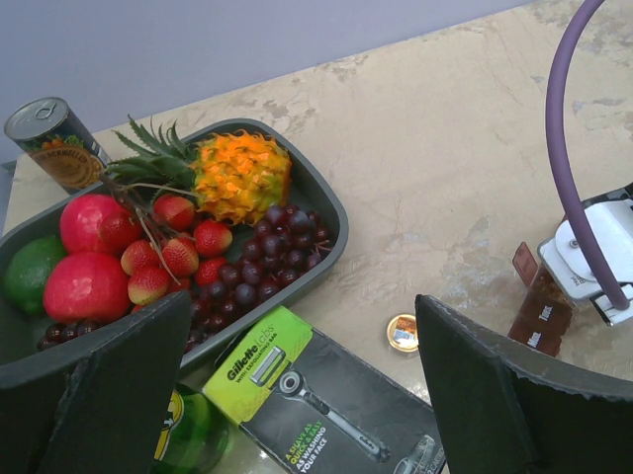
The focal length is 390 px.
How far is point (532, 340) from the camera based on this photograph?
1.094 feet

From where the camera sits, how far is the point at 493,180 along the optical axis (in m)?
0.459

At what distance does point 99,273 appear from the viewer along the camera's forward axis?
1.209ft

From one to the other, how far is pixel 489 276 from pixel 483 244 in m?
0.039

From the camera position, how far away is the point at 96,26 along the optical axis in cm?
49.0

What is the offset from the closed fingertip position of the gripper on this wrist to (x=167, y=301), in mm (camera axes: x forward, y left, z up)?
(-21, 43, 4)

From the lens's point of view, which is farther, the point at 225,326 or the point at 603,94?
the point at 603,94

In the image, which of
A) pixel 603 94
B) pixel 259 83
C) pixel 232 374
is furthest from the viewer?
pixel 259 83

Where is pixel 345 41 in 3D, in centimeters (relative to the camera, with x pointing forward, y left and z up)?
(60.9, -3.6, 31.5)

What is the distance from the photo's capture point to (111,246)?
1.276ft

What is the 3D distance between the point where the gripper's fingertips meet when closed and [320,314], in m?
0.251

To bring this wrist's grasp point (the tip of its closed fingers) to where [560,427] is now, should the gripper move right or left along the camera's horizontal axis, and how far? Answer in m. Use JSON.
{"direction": "right", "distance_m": 0.046}

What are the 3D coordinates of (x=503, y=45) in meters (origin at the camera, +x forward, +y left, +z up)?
(0.594, -0.282, 0.303)

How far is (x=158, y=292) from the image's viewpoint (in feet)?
1.182

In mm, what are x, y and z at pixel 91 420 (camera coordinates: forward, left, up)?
(83, 50, -39)

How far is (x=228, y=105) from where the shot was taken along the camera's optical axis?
593mm

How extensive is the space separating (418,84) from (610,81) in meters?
0.258

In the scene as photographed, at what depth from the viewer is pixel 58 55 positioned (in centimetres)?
50.2

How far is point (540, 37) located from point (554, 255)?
528 mm

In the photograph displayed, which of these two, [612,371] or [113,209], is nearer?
[612,371]

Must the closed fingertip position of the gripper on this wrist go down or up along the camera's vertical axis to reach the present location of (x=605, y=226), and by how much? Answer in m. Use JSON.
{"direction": "up", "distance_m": 0.032}

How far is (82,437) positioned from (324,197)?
338 mm

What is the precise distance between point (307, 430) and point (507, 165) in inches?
14.93

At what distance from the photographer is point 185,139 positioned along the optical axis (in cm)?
46.3

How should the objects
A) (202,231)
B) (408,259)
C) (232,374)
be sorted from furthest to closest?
(408,259) > (202,231) > (232,374)

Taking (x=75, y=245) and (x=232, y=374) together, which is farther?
(x=75, y=245)

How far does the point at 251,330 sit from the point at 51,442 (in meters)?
0.269
